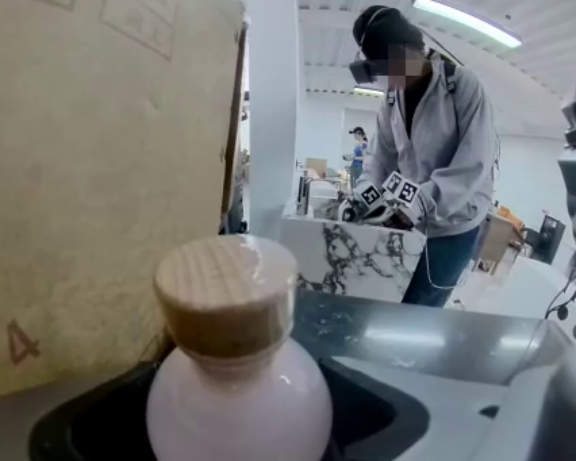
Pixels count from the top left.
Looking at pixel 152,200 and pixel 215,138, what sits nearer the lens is pixel 152,200.
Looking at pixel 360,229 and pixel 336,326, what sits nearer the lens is pixel 336,326.
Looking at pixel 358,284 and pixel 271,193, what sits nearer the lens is pixel 358,284.
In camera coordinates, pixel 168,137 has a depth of 9.9 cm.
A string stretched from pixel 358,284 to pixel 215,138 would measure 66.5 cm.
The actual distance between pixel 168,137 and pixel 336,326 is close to 18.5 cm.
